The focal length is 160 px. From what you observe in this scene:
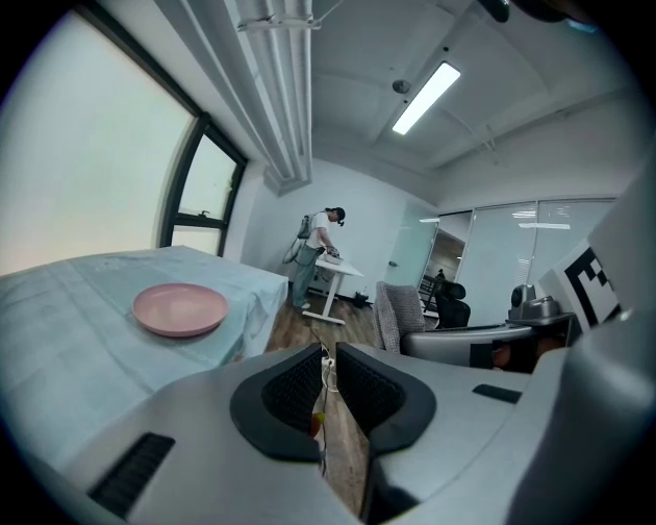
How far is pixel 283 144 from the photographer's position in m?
1.653

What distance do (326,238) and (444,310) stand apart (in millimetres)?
1619

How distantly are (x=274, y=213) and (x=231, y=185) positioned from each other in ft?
3.599

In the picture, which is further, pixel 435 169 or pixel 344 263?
pixel 435 169

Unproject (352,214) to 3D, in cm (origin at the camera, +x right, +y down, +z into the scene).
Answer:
(45.5, -90.5, 284.5)

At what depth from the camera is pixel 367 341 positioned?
1.906m

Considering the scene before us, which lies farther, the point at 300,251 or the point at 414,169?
the point at 414,169

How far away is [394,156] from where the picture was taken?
8.970 ft

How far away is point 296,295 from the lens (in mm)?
2277

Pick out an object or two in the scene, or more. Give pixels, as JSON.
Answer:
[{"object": "plate", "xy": [181, 307]}]

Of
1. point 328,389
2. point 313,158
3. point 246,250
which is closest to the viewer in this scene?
point 328,389

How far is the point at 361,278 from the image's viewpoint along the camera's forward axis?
300.4 centimetres

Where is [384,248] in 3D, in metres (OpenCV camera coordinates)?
(1.102, -0.275, 2.953)

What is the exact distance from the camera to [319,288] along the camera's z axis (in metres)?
3.006

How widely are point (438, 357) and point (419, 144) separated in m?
3.608

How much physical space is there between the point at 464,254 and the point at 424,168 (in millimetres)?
2024

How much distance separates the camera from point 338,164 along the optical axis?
8.956ft

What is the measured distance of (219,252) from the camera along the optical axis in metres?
1.862
